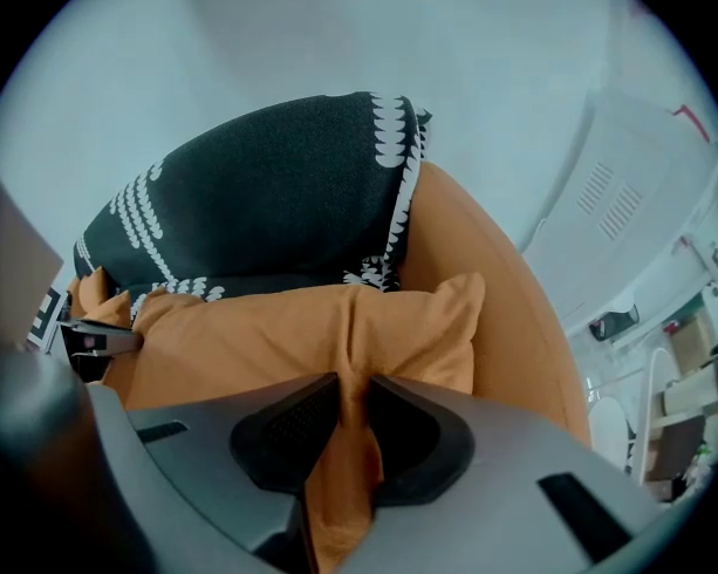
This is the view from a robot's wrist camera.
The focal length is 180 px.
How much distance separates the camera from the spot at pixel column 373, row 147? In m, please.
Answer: 0.212 meters
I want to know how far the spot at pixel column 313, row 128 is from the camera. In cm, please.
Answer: 19.4 centimeters
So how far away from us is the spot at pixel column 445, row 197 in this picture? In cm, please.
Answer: 18.1 centimeters
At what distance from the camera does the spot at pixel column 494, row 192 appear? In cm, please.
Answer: 31.9 centimeters
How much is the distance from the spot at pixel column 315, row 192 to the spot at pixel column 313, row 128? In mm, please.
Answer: 95 millimeters
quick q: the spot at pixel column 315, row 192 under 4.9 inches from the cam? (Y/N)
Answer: N
